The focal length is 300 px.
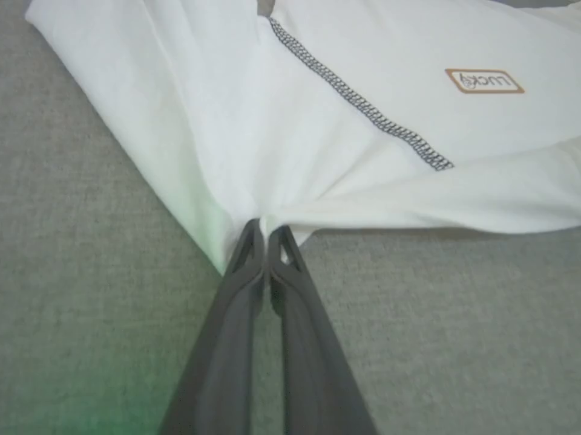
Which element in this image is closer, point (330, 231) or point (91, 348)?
point (91, 348)

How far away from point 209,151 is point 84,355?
9.2cm

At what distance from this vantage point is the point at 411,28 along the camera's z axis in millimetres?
208

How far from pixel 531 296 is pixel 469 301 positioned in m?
0.030

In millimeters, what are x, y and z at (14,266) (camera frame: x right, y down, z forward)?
(-103, 19, 98)

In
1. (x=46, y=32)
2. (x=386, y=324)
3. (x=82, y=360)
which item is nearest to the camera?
(x=82, y=360)

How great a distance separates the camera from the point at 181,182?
123 millimetres

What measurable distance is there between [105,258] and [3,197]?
0.177ft

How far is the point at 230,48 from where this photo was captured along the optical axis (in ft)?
0.528

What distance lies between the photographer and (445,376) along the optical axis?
0.376 feet

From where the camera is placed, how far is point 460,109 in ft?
0.602

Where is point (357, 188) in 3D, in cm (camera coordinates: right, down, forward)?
(3.0, -1.3, 13.9)

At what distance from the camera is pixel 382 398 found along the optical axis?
0.107 m

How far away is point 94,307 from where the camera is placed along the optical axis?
99 mm

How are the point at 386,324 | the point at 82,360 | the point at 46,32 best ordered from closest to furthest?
1. the point at 82,360
2. the point at 386,324
3. the point at 46,32

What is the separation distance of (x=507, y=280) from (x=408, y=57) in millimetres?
144

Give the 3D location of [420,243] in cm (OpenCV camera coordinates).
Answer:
(5.5, 1.1, 13.3)

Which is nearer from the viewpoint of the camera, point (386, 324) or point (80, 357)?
point (80, 357)

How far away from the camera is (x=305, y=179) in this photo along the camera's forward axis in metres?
0.137

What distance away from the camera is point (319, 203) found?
0.129 m

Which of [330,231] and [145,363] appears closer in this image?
[145,363]

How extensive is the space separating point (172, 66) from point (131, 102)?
29mm
